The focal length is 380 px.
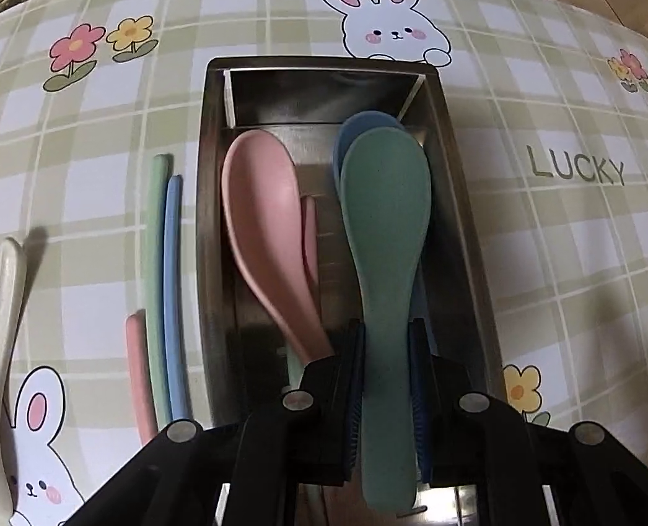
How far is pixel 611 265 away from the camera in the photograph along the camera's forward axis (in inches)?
7.10

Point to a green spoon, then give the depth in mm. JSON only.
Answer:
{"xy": [386, 216], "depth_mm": 144}

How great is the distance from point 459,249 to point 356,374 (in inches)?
2.34

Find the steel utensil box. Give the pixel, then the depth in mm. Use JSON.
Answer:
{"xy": [462, 216], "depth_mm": 130}

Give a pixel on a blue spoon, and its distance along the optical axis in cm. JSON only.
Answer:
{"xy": [354, 129], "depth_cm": 15.3}

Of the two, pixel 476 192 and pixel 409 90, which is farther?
pixel 476 192

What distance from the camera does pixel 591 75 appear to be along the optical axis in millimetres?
222

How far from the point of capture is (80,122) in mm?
162

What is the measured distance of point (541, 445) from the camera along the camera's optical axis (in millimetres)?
70

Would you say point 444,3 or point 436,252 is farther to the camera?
point 444,3

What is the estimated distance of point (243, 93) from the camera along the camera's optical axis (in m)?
0.146

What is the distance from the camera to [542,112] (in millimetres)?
200

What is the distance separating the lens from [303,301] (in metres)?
0.136

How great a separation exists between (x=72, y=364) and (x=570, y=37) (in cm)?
40.7

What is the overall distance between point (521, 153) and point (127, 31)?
24.9 cm

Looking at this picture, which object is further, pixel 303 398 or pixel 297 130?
pixel 297 130

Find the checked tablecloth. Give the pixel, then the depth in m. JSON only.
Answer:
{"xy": [573, 253], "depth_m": 0.178}

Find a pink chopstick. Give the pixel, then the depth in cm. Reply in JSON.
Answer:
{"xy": [310, 247], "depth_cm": 14.8}

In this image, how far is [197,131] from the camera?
0.553ft

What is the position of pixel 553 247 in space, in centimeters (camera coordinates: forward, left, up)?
(17.7, -12.2, 0.7)

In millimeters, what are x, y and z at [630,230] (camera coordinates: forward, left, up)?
(189, -197, 17)

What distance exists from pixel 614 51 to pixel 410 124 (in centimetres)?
28.6

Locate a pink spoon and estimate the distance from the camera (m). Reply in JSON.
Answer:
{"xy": [264, 216], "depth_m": 0.135}
